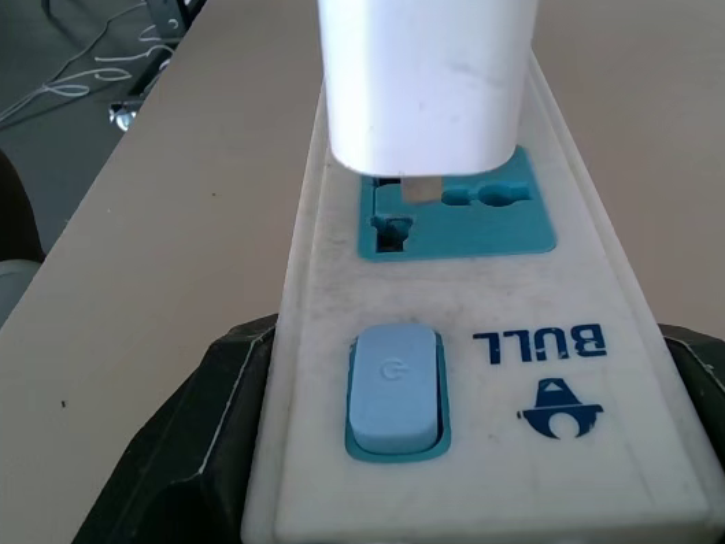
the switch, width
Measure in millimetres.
11 millimetres.
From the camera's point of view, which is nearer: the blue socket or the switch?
The switch.
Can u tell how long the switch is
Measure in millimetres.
17 millimetres.
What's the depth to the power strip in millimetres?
76 millimetres.
